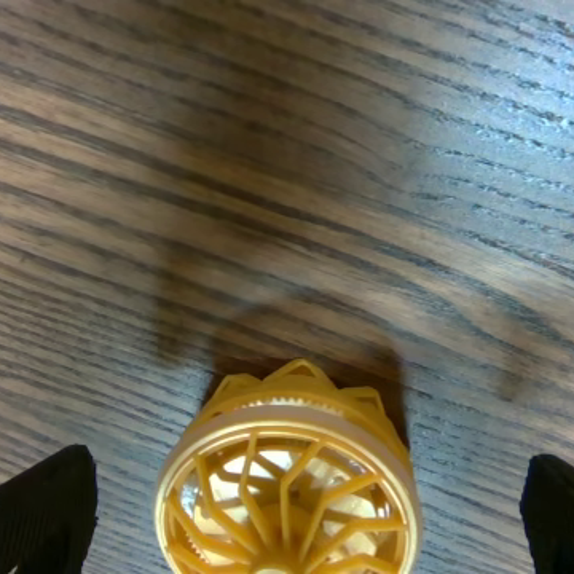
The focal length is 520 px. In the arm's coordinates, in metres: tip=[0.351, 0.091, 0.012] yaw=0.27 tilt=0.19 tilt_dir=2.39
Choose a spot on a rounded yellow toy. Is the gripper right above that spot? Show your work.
Rounded yellow toy: pixel (287, 493)
Spot straight below the gripper: (307, 471)
Gap right in the image ~ -0.002 m
Gap up in the image ~ -0.001 m
Image right, in the arm's axes = (cos(yaw), sin(yaw)) = (cos(0.27), sin(0.27)) = (0.964, 0.267)
Image up, in the arm's axes = (-sin(yaw), cos(yaw)) = (-0.267, 0.964)
Move = gap right * image right + gap up * image up = -0.002 * (0.964, 0.267) + (-0.001) * (-0.267, 0.964) = (-0.002, -0.001) m
New position = tip + move = (0.351, 0.091) + (-0.002, -0.001) = (0.349, 0.090) m
Distance to move = sqrt((-0.002)**2 + (-0.001)**2) = 0.002 m
Lined up (within 0.02 m)? 0.002 < 0.02, so yes
